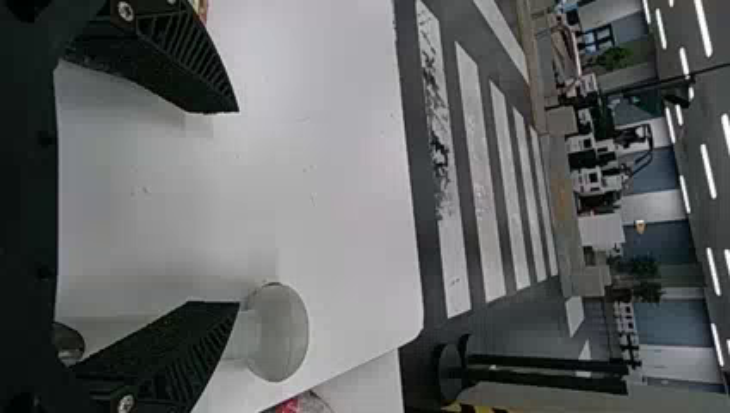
<question>Please tell me the depth of the scanner at (283, 334) as seen from the camera. Measure in m. Just the number.</question>
<answer>0.24</answer>
<question>What's the range from the camera to pixel (529, 45)? Measure in m. Just the number.</question>
<answer>6.19</answer>
<question>i need the depth for pixel (534, 203)
Measure in m. Just the number.</question>
<answer>4.98</answer>
<question>dist the scanner at (283, 334) to pixel (605, 345)? Measure in m. Just the number.</question>
<answer>11.82</answer>
<question>what is distance of pixel (439, 339) to the camera
Measure in m. Just the number.</question>
<answer>2.19</answer>
<question>From where this photo was taken, how far away is pixel (238, 148)? Measure in m. Just the number.</question>
<answer>0.33</answer>
